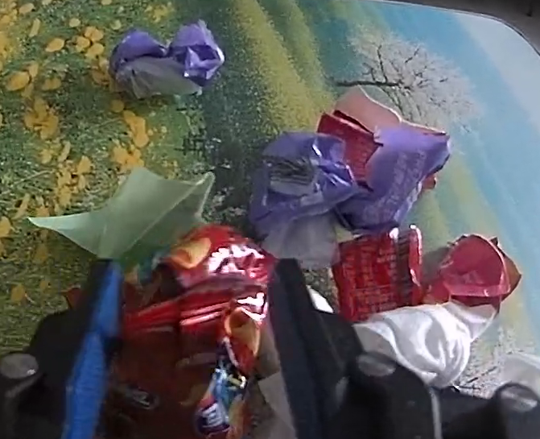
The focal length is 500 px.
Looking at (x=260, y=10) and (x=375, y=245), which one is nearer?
(x=375, y=245)

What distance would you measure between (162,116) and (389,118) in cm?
12.5

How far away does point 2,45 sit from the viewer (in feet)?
0.92

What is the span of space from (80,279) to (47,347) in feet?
0.41

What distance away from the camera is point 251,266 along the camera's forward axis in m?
0.14

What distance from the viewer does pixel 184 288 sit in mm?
122

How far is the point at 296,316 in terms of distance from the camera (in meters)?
0.10

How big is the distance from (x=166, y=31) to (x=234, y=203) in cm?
15.7

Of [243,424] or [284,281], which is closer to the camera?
[284,281]

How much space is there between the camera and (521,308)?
231 millimetres

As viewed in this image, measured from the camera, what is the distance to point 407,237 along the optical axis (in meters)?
0.21

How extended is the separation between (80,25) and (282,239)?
0.740 feet

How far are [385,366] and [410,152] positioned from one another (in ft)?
0.36

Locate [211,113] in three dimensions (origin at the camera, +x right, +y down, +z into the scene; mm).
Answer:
(-33, -60, 276)

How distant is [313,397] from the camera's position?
80 millimetres

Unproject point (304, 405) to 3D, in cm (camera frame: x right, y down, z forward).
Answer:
(0.7, 3.3, 8.3)

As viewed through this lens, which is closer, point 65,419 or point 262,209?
point 65,419

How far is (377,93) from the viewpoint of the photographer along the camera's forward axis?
12.58 inches

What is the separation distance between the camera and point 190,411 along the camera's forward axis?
12.1 cm

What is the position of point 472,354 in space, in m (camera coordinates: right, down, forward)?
(0.095, 0.064, 0.211)

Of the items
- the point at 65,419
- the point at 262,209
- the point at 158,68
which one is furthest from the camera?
the point at 158,68

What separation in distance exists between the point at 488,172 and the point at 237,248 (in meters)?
0.22

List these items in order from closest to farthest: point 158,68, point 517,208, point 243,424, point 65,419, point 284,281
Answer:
point 65,419 → point 284,281 → point 243,424 → point 158,68 → point 517,208
